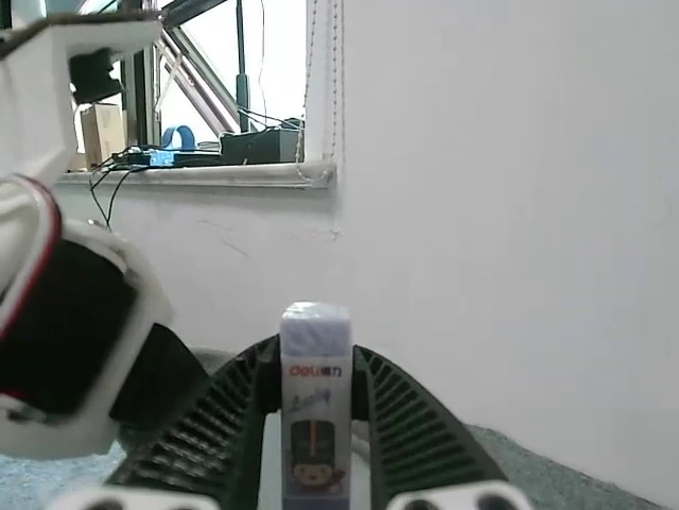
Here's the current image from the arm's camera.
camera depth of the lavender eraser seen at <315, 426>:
12.1 centimeters
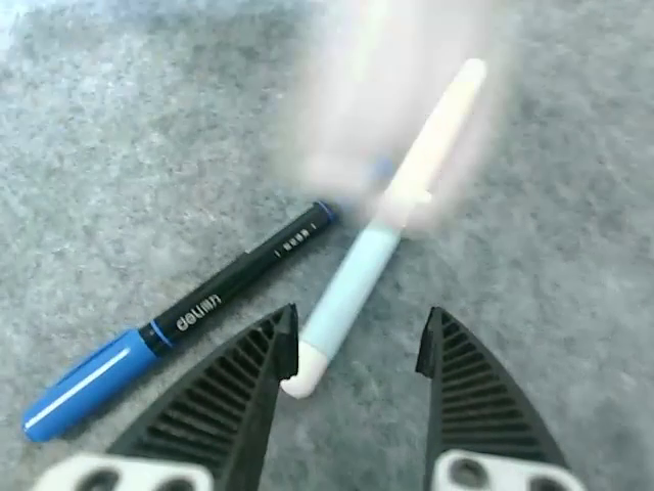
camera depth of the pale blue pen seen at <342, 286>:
15.1 centimeters
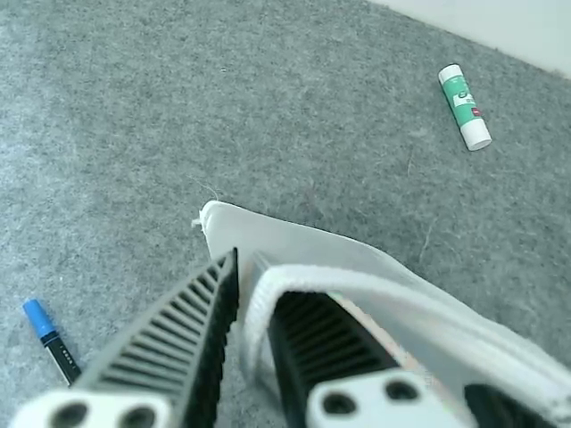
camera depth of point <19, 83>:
34.8 centimeters
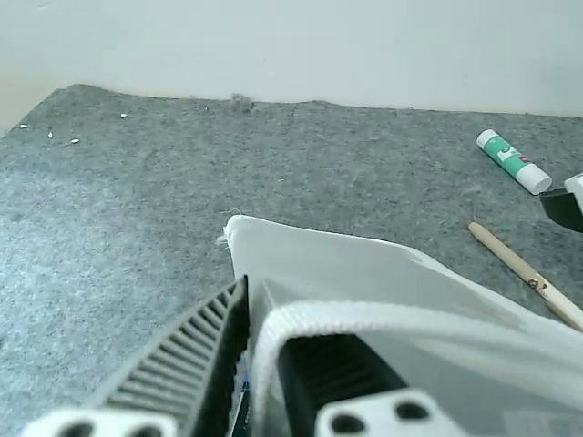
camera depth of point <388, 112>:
47.8 centimeters
